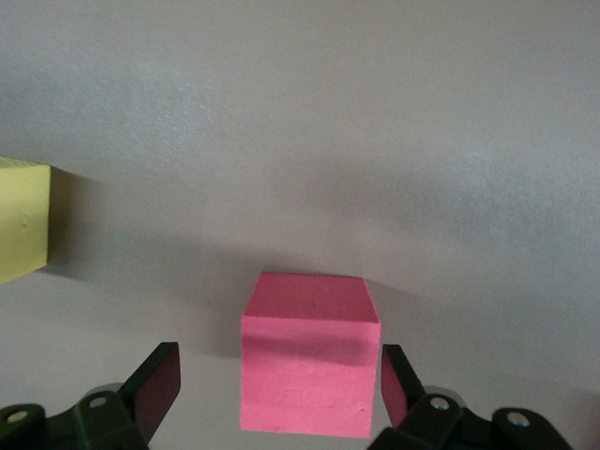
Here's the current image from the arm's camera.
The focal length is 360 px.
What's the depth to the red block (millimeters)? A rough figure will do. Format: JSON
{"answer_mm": 163}
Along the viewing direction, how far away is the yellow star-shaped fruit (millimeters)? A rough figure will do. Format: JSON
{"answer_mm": null}
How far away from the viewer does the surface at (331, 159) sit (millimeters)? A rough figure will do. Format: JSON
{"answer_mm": 203}
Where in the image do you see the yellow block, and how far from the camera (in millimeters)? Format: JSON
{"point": [21, 220], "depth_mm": 195}
